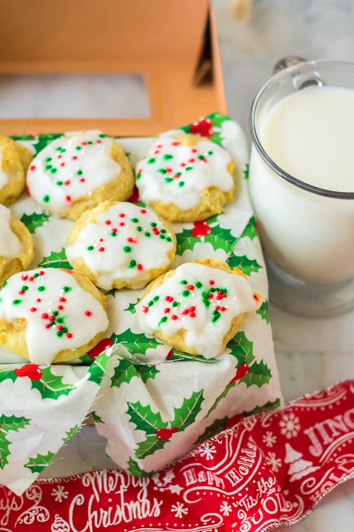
the iced cookie at column 197, row 306 - width ... 6 cm
camera range to the iced cookie at column 197, row 306 ... 36 cm
